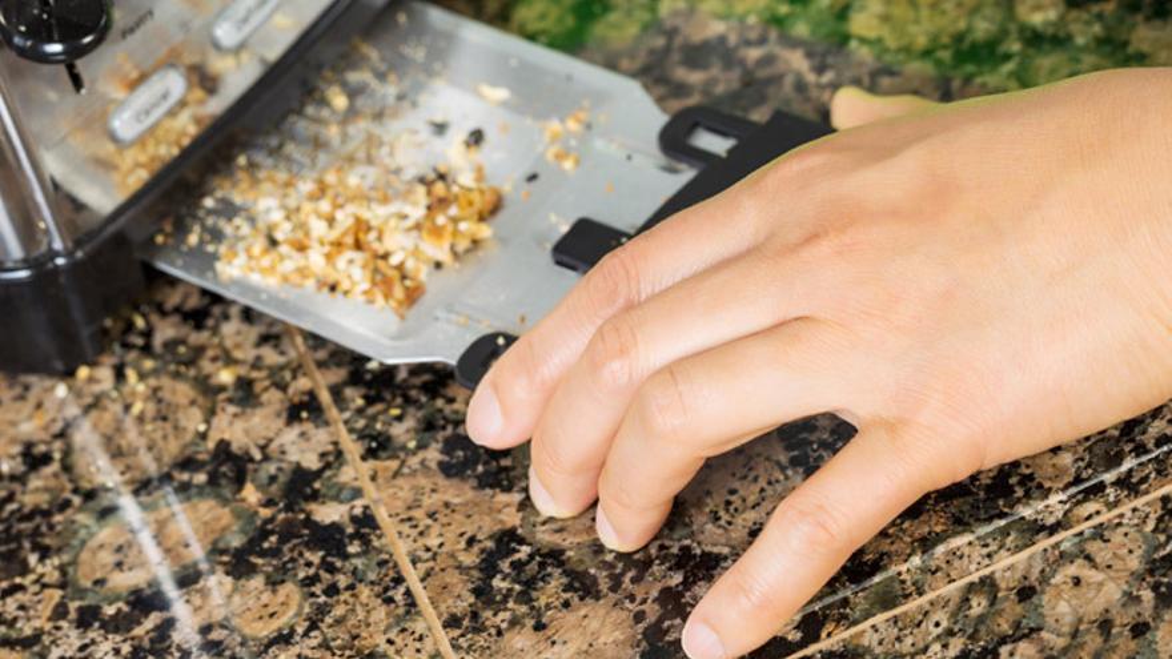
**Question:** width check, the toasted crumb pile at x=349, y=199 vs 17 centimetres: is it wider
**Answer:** nope

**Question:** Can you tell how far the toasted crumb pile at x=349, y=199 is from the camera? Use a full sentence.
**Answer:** Judging by eye, the toasted crumb pile at x=349, y=199 is 78.5 centimetres from the camera.

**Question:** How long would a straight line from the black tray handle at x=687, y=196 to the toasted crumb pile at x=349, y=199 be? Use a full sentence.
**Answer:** The distance separating the black tray handle at x=687, y=196 and the toasted crumb pile at x=349, y=199 is roughly 11.1 centimetres.

